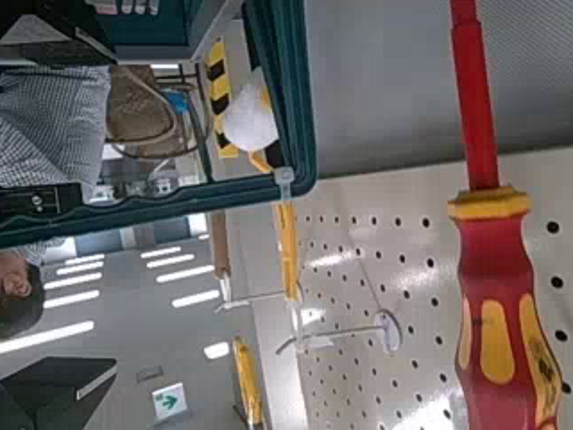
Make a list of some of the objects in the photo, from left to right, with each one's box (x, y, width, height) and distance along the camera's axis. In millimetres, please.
1. brown bag: [106, 66, 84, 93]; 1616 mm
2. green exit sign: [152, 383, 36, 38]; 3055 mm
3. white round object: [224, 68, 55, 84]; 251 mm
4. yellow handled tool: [233, 337, 30, 91]; 442 mm
5. metal pegboard hook: [276, 310, 127, 45]; 329 mm
6. red and yellow screwdriver: [448, 0, 114, 430]; 123 mm

